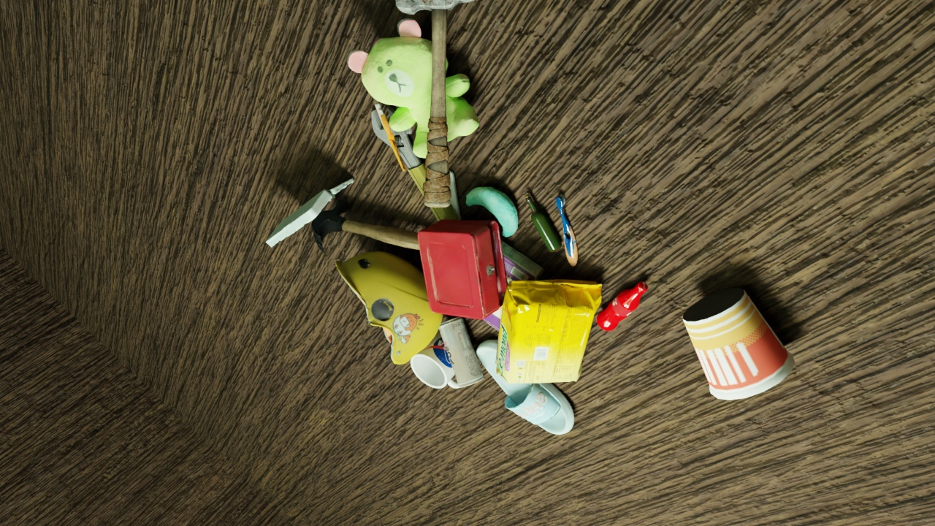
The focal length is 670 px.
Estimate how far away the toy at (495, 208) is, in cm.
113.2
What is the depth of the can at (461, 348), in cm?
135.3
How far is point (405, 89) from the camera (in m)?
0.977
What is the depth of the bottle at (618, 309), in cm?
109.3
